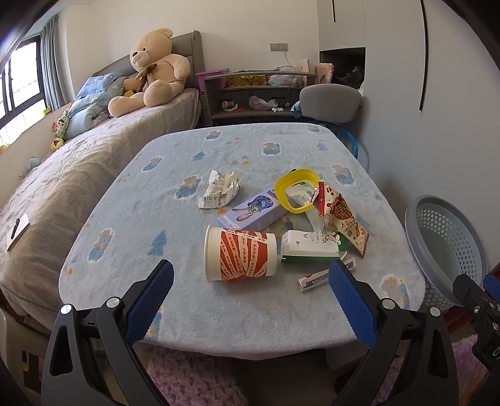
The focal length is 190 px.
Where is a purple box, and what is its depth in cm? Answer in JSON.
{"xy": [261, 210], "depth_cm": 28.7}
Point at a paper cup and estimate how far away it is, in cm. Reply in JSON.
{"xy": [235, 254], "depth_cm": 20.4}
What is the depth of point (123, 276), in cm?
24.4
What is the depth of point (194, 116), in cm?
136.8
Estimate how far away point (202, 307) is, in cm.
21.4
